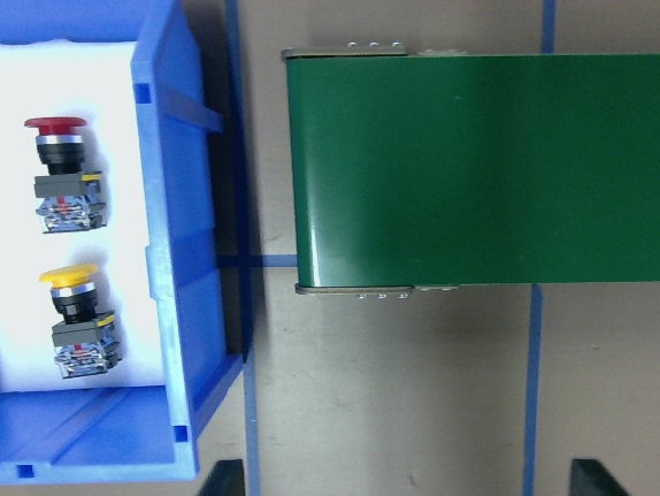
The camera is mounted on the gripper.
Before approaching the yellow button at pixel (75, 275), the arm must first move 22.3 cm left and 3.5 cm up.
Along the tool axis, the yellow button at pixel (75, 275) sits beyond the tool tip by 22.0 cm.
